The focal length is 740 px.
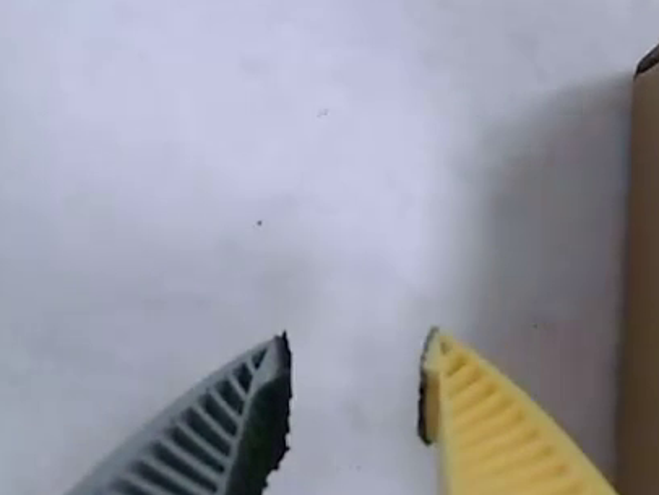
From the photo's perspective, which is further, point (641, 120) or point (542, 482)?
point (641, 120)

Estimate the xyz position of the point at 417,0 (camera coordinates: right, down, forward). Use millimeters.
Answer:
(18, -50, 148)

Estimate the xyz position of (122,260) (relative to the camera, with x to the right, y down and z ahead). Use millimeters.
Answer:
(-41, 3, 145)

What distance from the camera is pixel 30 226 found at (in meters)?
0.145

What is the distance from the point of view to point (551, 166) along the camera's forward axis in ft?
0.491

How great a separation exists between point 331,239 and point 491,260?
32 millimetres

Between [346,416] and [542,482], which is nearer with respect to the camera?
[542,482]

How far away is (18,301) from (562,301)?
108mm

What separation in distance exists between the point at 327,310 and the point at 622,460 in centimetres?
6.4

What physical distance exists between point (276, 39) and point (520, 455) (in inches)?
3.57

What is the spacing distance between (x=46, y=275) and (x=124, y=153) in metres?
0.028

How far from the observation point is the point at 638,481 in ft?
0.449

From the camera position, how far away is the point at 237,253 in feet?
0.480

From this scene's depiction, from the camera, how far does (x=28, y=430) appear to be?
0.476 feet

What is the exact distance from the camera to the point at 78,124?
14.5cm

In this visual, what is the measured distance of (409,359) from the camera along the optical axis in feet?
0.486

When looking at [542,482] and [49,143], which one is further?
[49,143]

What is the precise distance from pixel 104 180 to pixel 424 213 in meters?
0.064

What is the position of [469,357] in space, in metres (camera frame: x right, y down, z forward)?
(0.024, 0.019, 0.125)

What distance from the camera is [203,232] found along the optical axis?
14.6 centimetres

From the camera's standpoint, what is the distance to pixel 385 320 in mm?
148
